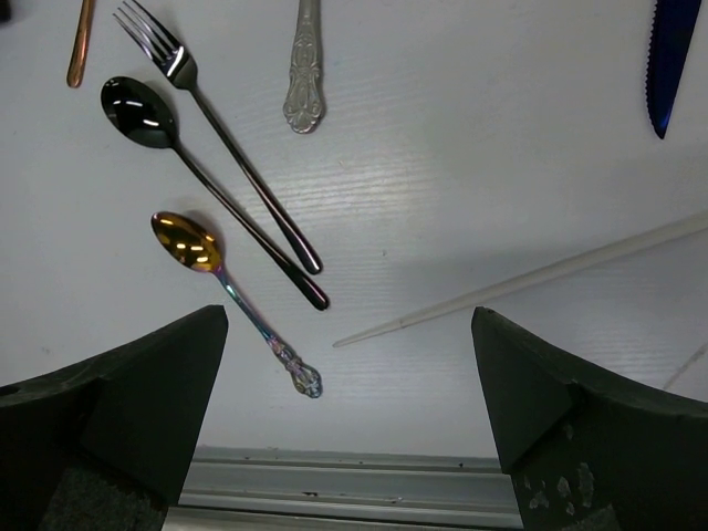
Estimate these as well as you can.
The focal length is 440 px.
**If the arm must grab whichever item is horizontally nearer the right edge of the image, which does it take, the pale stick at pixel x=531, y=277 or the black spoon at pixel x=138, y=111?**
the pale stick

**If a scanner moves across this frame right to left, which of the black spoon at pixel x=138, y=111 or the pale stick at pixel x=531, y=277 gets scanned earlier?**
the pale stick

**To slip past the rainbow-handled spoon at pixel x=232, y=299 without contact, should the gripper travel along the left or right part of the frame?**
right

